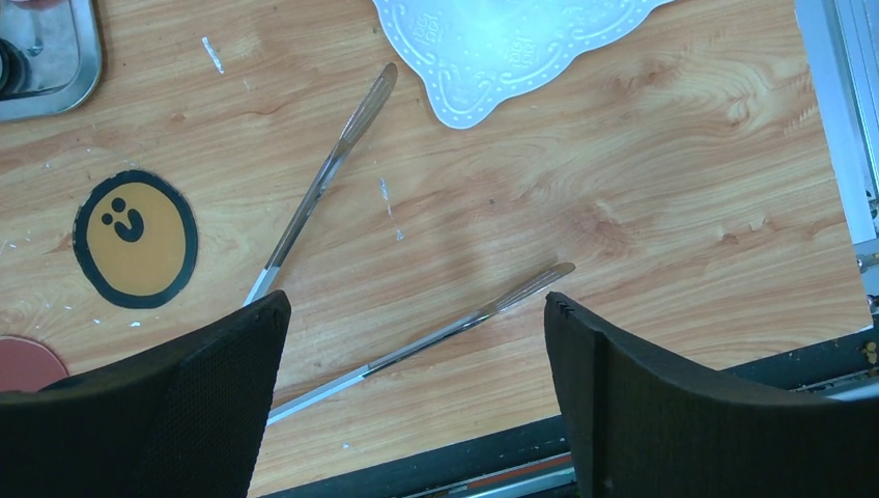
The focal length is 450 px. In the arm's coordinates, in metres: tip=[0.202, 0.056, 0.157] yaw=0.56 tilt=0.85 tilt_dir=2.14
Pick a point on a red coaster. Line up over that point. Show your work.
Red coaster: pixel (31, 367)
Going straight down, the gripper lands at: (429, 272)
Offset right in the image ≈ -0.270 m
Offset up in the image ≈ -0.066 m
Image right, in the arm's axes = (cos(yaw), sin(yaw)) = (cos(0.56), sin(0.56)) = (0.847, 0.531)
Image up, in the arm's axes = (-sin(yaw), cos(yaw)) = (-0.531, 0.847)
Move = offset right · image right + offset up · image up = -0.270 · (0.847, 0.531) + (-0.066) · (-0.531, 0.847) = (-0.194, -0.199) m
Goal = tip + move = (0.202, 0.056) + (-0.194, -0.199) = (0.008, -0.143) m
Distance to move = √((-0.194)² + (-0.199)²) = 0.278 m
Already lined up (within 0.02 m)? 0.278 ≥ 0.02, so no
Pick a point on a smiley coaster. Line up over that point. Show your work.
Smiley coaster: pixel (136, 233)
Going straight down, the gripper lands at: (429, 272)
Offset right in the image ≈ -0.196 m
Offset up in the image ≈ 0.025 m
Image right, in the arm's axes = (cos(yaw), sin(yaw)) = (cos(0.56), sin(0.56)) = (0.847, 0.531)
Image up, in the arm's axes = (-sin(yaw), cos(yaw)) = (-0.531, 0.847)
Move = offset right · image right + offset up · image up = -0.196 · (0.847, 0.531) + 0.025 · (-0.531, 0.847) = (-0.179, -0.083) m
Goal = tip + move = (0.202, 0.056) + (-0.179, -0.083) = (0.023, -0.027) m
Distance to move = √((-0.179)² + (-0.083)²) = 0.197 m
Already lined up (within 0.02 m)? 0.197 ≥ 0.02, so no
